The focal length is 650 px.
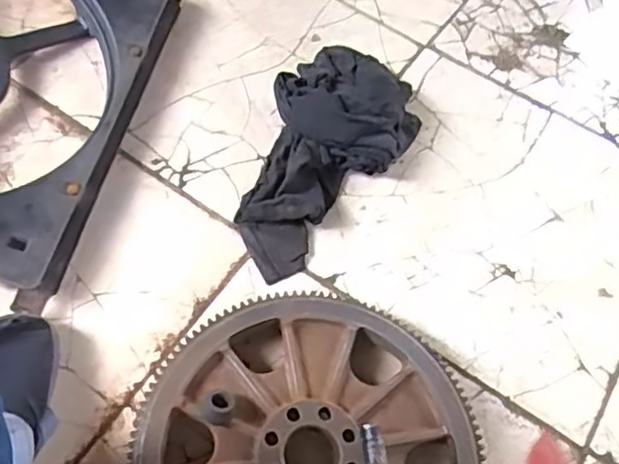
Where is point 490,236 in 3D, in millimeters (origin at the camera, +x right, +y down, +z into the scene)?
(214, 5, 775)

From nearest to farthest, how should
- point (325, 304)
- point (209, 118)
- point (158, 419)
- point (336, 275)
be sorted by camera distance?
point (158, 419), point (325, 304), point (336, 275), point (209, 118)

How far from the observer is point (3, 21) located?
876 millimetres

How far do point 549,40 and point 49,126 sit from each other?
27.50 inches

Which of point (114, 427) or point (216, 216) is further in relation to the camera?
point (216, 216)

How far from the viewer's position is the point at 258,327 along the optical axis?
0.651 metres

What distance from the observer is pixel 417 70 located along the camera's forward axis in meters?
0.900

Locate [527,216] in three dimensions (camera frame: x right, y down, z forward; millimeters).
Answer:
(266, -19, 797)

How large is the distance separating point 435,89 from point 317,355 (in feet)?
1.416

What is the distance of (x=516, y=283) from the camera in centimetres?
74.7

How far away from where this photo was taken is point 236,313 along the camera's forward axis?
0.654 meters

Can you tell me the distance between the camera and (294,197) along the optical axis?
2.398 feet

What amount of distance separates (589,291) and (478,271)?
12.7 cm

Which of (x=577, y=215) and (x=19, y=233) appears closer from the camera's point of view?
(x=19, y=233)

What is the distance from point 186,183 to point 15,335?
263 mm

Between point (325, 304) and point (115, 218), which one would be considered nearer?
point (325, 304)

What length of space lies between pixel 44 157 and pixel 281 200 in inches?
11.77

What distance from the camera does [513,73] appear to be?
912 mm

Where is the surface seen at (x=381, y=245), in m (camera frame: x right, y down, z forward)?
(0.084, 0.016, 0.760)

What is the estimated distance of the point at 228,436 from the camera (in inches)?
23.60

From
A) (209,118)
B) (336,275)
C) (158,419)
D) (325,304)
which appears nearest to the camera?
(158,419)

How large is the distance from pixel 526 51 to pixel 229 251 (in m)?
0.528

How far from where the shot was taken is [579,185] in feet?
2.676
